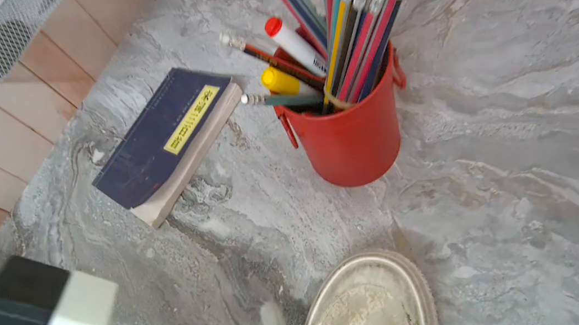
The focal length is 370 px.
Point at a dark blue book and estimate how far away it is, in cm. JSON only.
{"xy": [157, 142], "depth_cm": 46.5}
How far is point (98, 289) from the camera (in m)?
0.154
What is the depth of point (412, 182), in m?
0.344
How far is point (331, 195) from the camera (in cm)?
36.7
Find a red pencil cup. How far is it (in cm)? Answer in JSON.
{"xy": [352, 142], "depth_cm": 29.6}
